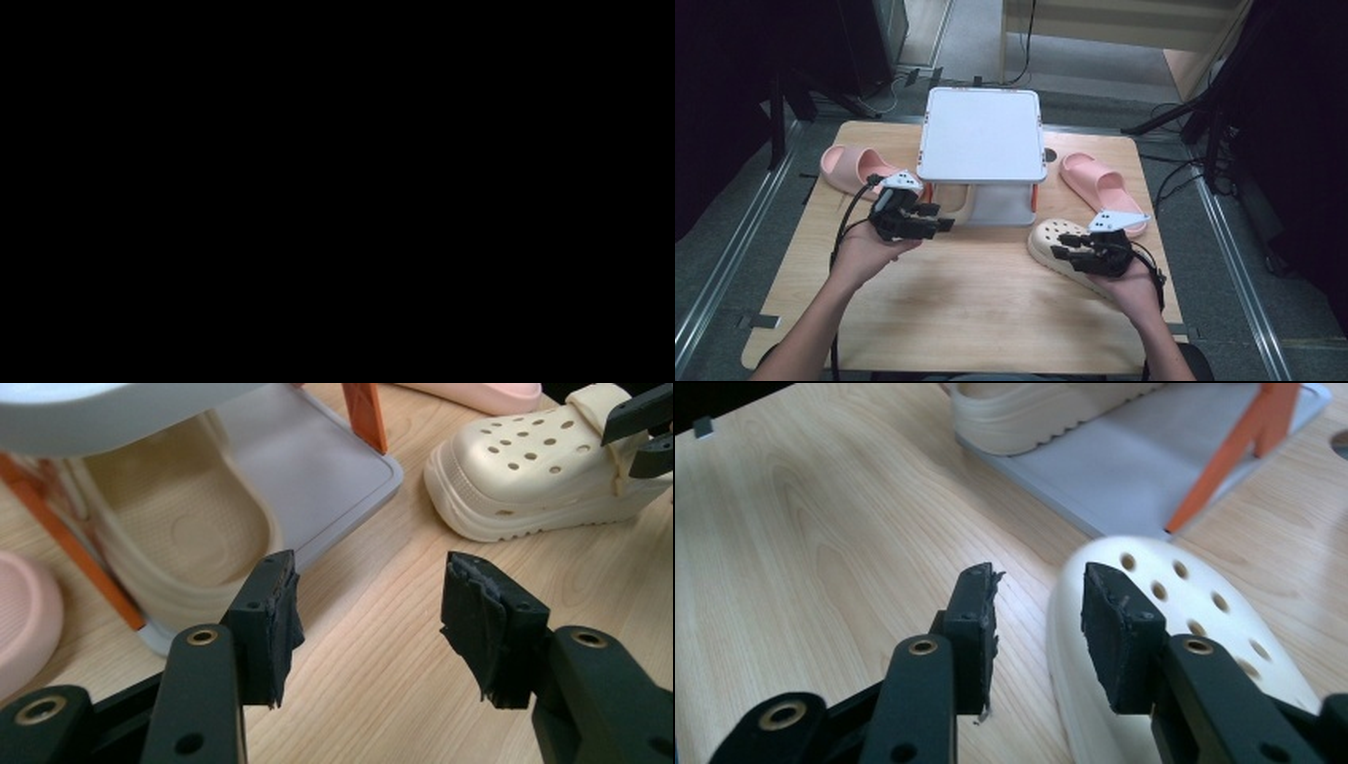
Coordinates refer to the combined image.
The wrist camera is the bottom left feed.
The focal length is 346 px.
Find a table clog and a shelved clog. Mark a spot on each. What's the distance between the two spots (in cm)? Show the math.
Table clog: pixel (540, 470), depth ≈ 25.6 cm
Shelved clog: pixel (181, 532), depth ≈ 19.8 cm
Gap across the image ≈ 24.7 cm
Depth gap = 25.6 - 19.8 = 5.8 cm
Straight-line distance = √(gap across the image² + depth gap²) = √(24.7² + 5.8²) = 25.4 cm
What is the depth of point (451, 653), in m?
0.242
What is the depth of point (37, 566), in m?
0.189
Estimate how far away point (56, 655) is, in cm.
19.1
